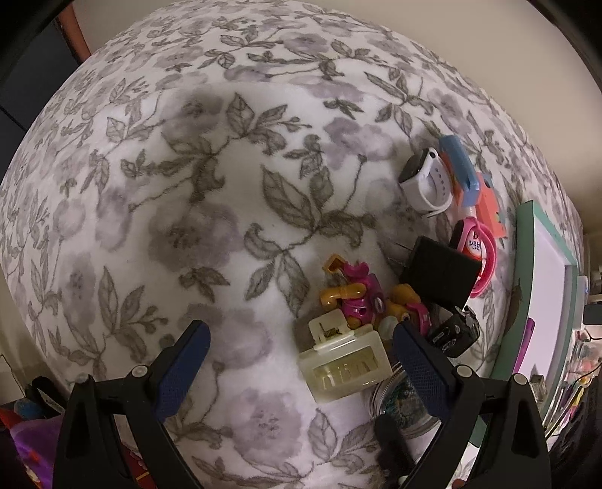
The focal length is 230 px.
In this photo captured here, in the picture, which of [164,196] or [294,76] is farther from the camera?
[294,76]

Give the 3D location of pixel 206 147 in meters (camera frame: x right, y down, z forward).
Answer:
(-0.078, -0.092, 0.166)

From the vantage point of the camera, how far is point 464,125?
203 mm

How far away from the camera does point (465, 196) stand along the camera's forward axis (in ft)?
0.494

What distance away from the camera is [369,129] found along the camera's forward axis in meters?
0.184

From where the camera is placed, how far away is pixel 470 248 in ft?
0.519

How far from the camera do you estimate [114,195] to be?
152mm

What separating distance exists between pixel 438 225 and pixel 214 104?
232mm

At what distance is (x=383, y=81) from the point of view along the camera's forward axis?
0.199m

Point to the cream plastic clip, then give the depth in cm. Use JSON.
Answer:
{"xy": [344, 363], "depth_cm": 12.8}

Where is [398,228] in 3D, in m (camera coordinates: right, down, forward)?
(0.078, -0.023, 0.172)

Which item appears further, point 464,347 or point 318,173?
point 318,173

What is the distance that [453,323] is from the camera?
113 mm

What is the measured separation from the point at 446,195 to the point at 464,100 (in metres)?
0.207

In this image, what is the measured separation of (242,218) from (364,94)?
0.573 ft

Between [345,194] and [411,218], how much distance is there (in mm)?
59

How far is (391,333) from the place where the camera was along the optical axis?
0.130 metres

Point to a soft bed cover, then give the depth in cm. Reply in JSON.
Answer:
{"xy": [225, 196], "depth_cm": 16.2}

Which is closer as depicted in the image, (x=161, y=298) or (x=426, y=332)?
(x=426, y=332)
